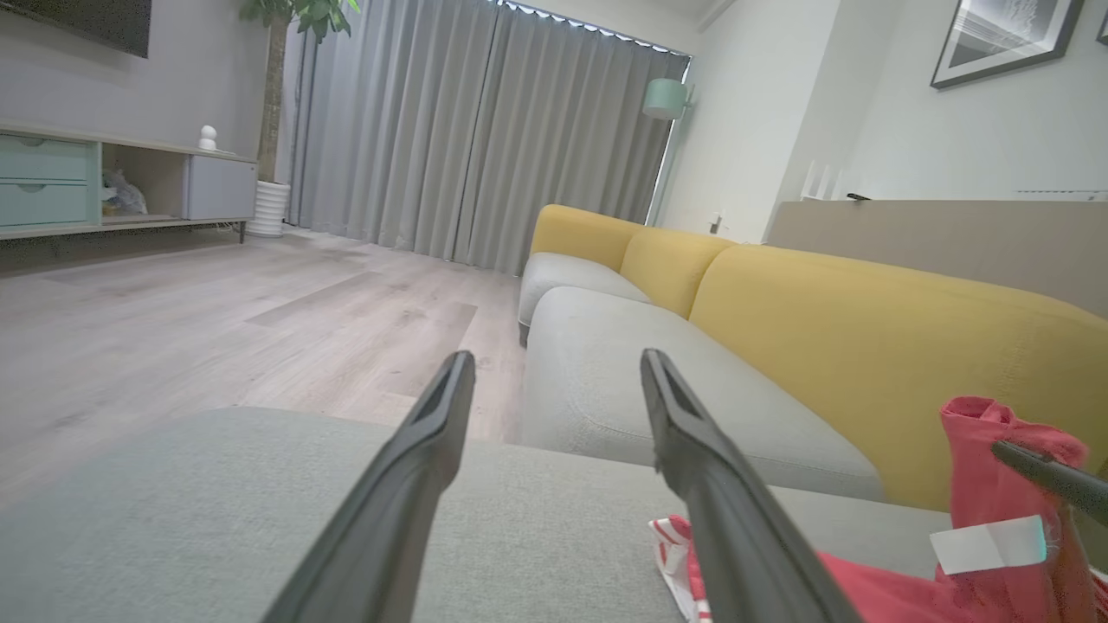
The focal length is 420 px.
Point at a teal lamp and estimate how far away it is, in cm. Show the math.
Pixel: (667, 93)
Edges: (646, 95), (688, 103)
Size in the image = √((688 − 646)² + (103 − 95)²) = 43 px
Real size ≈ 30.2 cm
Depth = focal length × real size ÷ size in the image = 420 × 30.2 ÷ 43 = 295.0 cm
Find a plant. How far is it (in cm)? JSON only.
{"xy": [332, 20], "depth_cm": 252.6}
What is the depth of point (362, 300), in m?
1.976
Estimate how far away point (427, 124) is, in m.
3.358
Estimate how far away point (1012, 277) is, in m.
0.865
